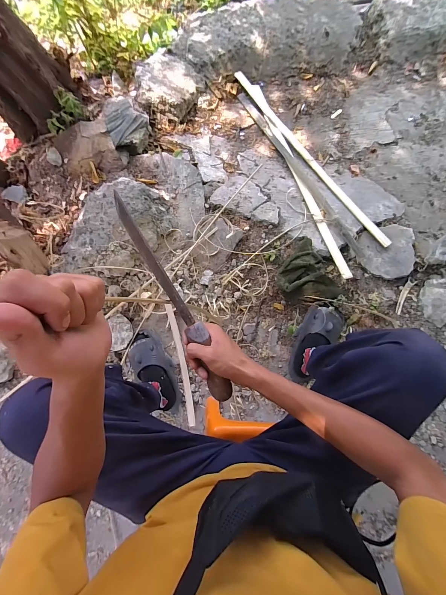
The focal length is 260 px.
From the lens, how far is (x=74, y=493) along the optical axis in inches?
13.24

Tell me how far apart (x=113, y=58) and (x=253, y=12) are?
0.690 m

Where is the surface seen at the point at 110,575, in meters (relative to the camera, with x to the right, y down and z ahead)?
(-0.138, 0.341, 0.308)

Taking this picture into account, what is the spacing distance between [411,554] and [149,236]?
910 mm

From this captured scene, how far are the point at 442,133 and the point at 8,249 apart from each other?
1.727 m

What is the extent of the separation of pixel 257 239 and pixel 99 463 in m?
0.773

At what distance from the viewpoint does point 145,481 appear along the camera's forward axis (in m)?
0.486

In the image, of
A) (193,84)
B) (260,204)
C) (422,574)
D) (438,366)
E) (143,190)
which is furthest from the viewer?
(193,84)

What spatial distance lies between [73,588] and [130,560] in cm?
9.5

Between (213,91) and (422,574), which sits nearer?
(422,574)

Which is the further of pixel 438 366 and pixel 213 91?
pixel 213 91

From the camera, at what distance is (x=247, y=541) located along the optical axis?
14.44 inches

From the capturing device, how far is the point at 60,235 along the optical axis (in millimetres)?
889

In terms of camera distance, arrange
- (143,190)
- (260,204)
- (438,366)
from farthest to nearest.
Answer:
(260,204)
(143,190)
(438,366)

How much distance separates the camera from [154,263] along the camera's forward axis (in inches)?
17.21

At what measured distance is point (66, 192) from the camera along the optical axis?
0.889 meters

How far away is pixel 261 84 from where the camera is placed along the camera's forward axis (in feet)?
3.877

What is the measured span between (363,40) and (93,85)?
1307 mm

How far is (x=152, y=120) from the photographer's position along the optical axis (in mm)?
1051

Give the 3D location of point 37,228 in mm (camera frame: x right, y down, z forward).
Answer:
(-626, -234, 883)

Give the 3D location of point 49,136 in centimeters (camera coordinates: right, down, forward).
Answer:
(-59.2, -54.8, 89.9)

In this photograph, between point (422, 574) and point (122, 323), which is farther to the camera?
point (122, 323)

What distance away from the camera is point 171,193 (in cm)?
93.3
